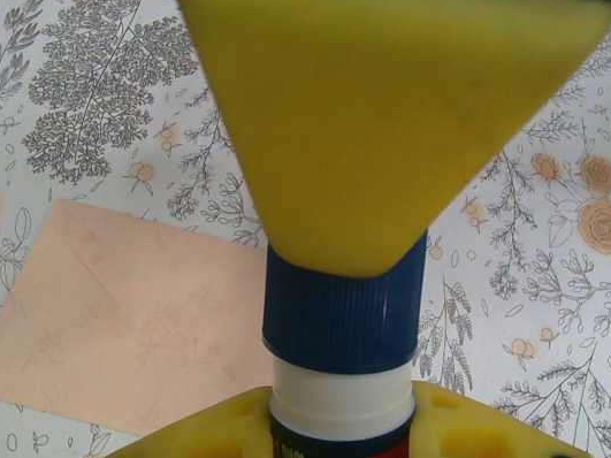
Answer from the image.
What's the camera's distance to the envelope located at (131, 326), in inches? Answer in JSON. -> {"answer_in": 9.7}
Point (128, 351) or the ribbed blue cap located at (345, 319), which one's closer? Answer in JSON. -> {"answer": "ribbed blue cap located at (345, 319)"}
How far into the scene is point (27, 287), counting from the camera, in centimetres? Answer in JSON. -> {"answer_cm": 25.3}
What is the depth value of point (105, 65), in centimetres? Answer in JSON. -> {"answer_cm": 31.3}
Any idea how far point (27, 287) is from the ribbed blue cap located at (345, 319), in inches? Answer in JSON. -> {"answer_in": 9.8}
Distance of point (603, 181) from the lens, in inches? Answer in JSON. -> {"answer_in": 11.7}
